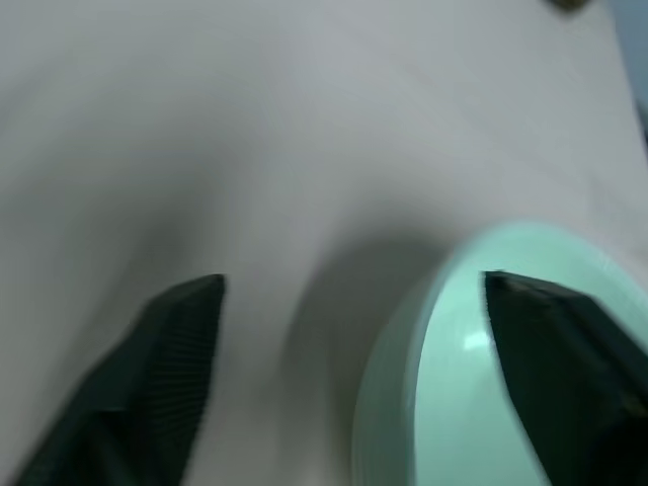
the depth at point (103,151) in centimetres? 13.5 centimeters
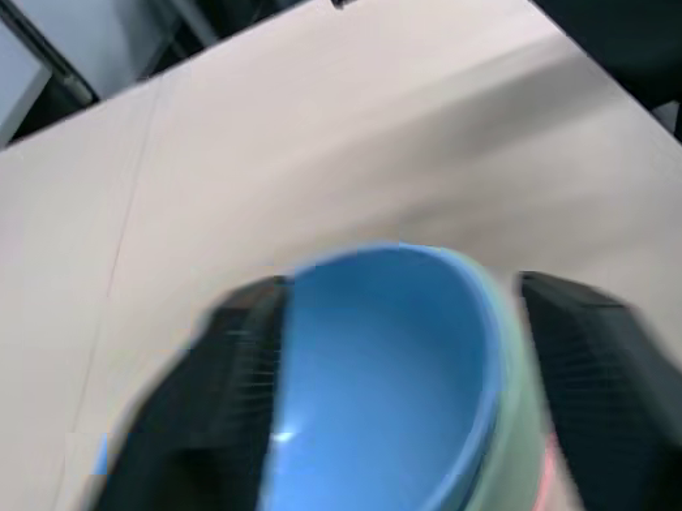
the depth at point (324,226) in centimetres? 36.2 centimeters
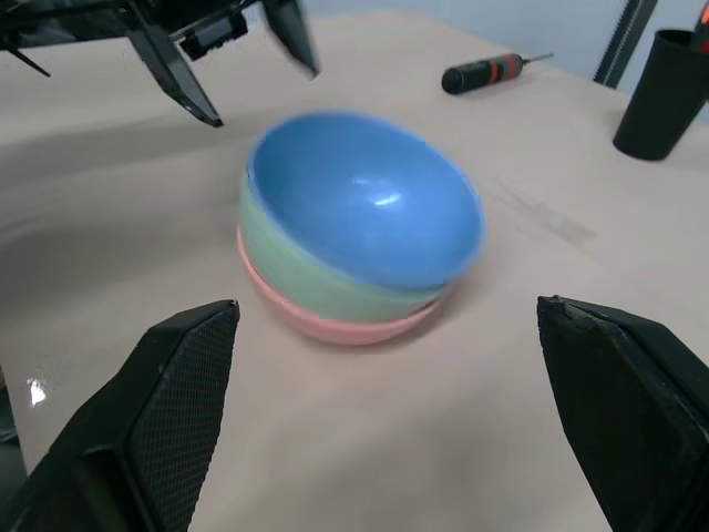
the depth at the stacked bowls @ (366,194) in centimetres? 31.0 centimeters
